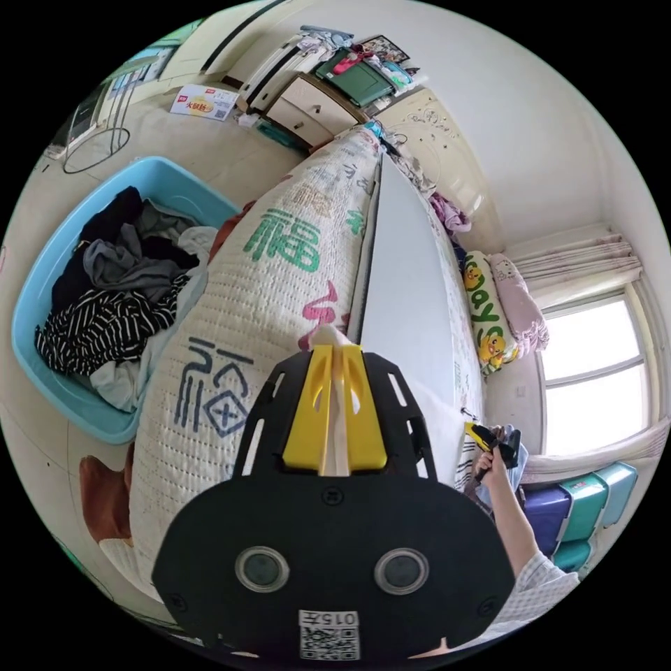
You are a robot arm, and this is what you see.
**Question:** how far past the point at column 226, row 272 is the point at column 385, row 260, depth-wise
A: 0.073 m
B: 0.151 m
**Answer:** B

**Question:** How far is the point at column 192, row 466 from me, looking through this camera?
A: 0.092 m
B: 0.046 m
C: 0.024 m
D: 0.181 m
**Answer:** A

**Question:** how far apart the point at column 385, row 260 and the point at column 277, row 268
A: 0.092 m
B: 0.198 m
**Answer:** B

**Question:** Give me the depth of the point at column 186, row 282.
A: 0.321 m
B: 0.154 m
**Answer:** A

